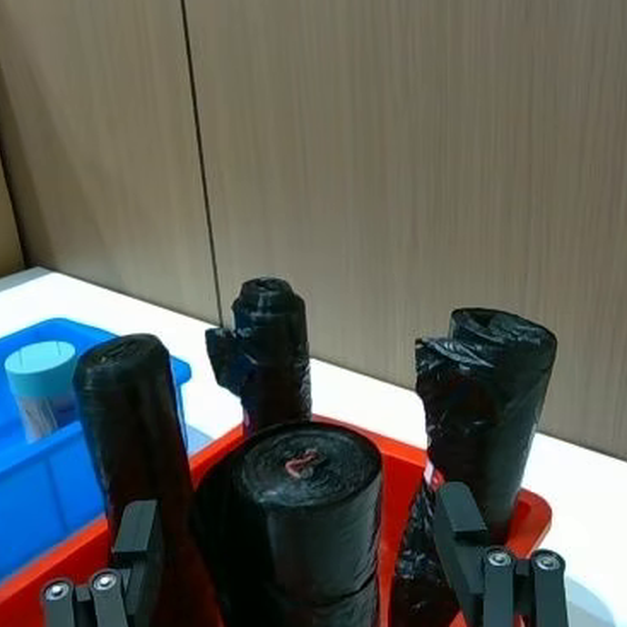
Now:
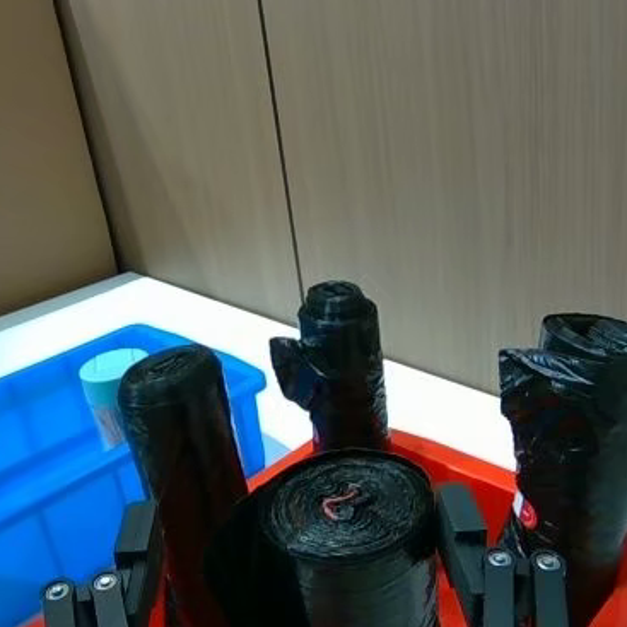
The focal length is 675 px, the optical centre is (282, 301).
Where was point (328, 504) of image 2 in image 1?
[291, 466]
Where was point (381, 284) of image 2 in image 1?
[296, 282]
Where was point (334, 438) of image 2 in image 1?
[263, 420]
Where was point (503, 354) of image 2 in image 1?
[419, 342]
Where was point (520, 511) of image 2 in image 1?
[430, 479]
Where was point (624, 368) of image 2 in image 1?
[518, 353]
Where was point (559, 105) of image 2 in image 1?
[461, 124]
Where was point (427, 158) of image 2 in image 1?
[342, 165]
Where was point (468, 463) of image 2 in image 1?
[382, 442]
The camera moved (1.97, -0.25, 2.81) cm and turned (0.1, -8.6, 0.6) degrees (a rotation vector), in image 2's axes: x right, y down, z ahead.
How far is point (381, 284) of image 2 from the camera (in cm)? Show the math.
In image 1: (296, 282)
Lens distortion: small
Corrected for the turn = (296, 282) rotated by (-0.1, 8.6, -0.6) degrees = (398, 282)
Parallax in x = 398 - 381 = 17 px
Pixels from centre = 398 - 282 = 116 px
Depth = (focal length * move right - pixels from centre * move ahead) / parallax = (675 * 1.97 - 116 * 2.81) / 17 = (1329.75 - 325.96) / 17 = 1003.79 / 17 = 59.0 cm
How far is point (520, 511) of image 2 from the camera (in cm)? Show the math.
In image 1: (430, 479)
Lens distortion: small
Corrected for the turn = (430, 479) rotated by (-0.1, 8.6, -0.6) degrees = (543, 486)
Parallax in y = 486 - 511 = -25 px
Pixels from centre = 486 - 301 = 185 px
Depth = (focal length * move down - pixels from centre * move ahead) / parallax = (675 * (-0.25) - 185 * 2.81) / (-25) = (-168.75 - 519.85) / (-25) = -688.6 / (-25) = 27.5 cm
